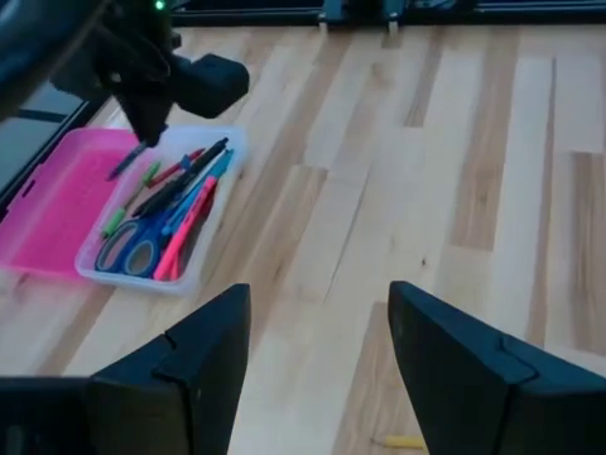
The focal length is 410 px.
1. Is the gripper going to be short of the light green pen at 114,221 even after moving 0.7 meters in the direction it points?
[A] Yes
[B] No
B
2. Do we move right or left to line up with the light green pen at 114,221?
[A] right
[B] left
B
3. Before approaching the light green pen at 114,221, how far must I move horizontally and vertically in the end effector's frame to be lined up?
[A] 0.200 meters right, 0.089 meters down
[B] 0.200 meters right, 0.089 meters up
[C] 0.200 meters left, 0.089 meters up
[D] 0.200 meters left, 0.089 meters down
D
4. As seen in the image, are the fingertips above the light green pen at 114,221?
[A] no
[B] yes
A
